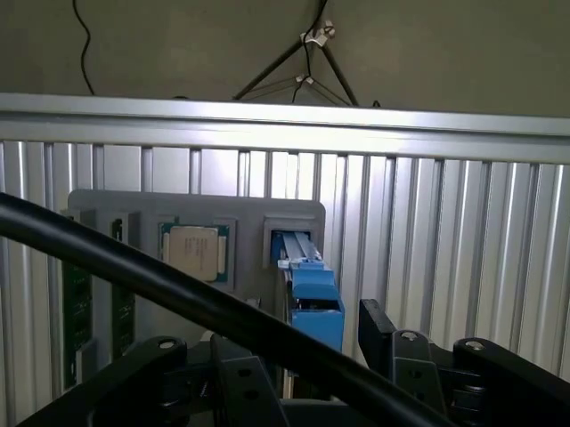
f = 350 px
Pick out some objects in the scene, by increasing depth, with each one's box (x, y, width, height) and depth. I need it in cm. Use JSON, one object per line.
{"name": "blue connector", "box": [272, 232, 73, 119], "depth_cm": 13.1}
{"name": "computer processor chip", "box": [162, 225, 58, 57], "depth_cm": 26.7}
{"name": "gray plastic board", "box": [69, 189, 256, 178], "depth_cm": 27.8}
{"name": "black tripod", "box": [232, 21, 127, 85], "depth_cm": 73.6}

